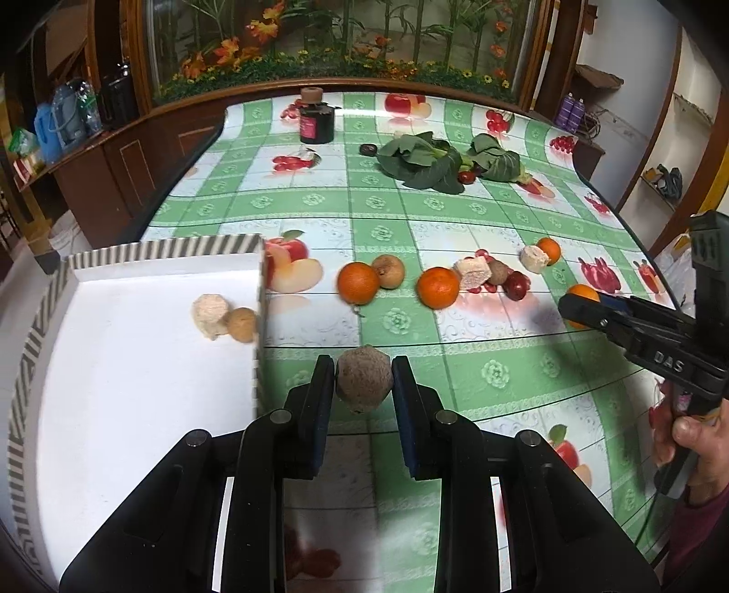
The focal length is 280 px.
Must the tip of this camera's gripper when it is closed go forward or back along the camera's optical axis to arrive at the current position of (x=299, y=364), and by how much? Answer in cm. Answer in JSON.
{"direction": "forward", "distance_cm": 5.0}

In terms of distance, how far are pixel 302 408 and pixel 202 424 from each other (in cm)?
10.7

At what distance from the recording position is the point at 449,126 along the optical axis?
0.457 m

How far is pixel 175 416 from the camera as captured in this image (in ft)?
0.460

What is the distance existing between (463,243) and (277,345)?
19.9 centimetres

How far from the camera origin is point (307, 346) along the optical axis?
0.189 meters

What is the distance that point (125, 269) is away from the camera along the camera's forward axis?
7.40 inches

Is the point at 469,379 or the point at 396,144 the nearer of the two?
the point at 469,379

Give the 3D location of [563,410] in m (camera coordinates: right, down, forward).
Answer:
(0.157, 0.088, 0.164)

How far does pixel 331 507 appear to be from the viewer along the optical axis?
0.125 m

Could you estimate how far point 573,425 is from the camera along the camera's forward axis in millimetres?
156

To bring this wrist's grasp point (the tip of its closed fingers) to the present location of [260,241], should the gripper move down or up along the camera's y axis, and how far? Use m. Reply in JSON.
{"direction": "up", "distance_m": 0.078}

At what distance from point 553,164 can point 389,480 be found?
0.678m

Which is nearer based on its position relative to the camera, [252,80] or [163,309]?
[163,309]

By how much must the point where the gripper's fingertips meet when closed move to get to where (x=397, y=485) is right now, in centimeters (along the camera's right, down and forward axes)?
(2.1, 7.3, 0.5)

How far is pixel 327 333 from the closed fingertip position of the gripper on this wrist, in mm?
71

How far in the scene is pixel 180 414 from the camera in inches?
5.58

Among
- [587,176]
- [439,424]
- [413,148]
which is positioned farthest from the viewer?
[587,176]

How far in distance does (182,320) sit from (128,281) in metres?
0.085

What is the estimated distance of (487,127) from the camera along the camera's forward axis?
0.457m

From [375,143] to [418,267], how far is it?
285mm

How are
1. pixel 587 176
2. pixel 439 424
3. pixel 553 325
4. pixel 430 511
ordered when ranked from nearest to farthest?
pixel 439 424
pixel 430 511
pixel 553 325
pixel 587 176

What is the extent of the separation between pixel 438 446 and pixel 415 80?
1345 mm

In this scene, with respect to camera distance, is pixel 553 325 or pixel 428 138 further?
pixel 428 138

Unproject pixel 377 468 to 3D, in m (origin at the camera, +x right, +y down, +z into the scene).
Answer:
(0.010, 0.098, 0.142)

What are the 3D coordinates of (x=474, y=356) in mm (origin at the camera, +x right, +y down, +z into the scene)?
(84, 43, 193)

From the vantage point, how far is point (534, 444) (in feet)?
0.203
